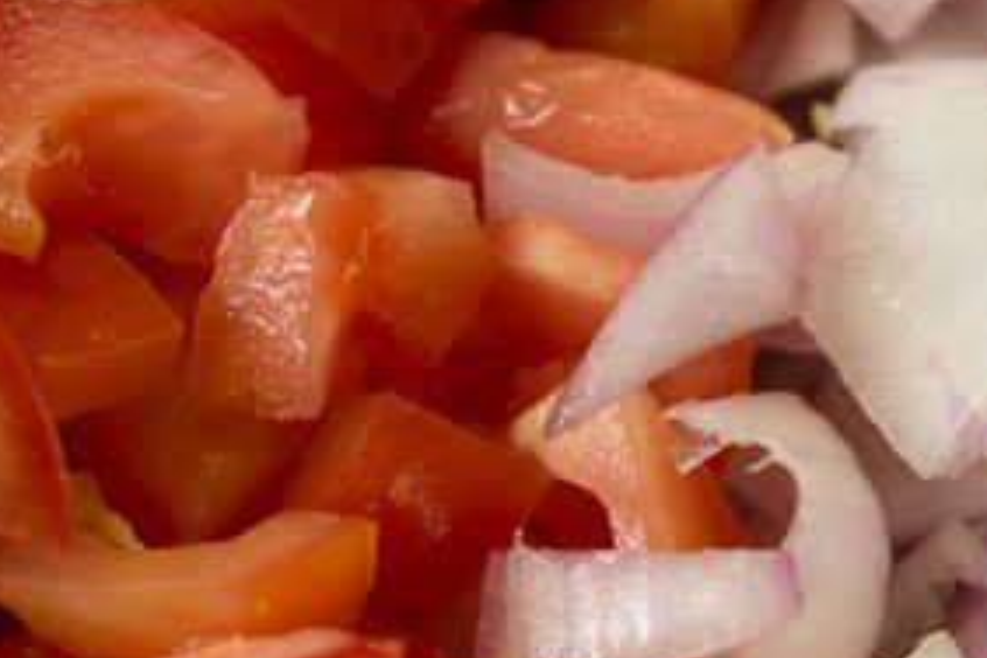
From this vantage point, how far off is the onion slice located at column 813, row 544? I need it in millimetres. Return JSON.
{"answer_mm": 257}
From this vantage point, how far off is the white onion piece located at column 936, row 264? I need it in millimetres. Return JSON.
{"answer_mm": 260}
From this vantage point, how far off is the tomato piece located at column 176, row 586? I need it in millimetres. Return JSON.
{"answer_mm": 242}
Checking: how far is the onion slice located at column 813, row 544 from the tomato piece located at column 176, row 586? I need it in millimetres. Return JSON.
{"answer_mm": 42}
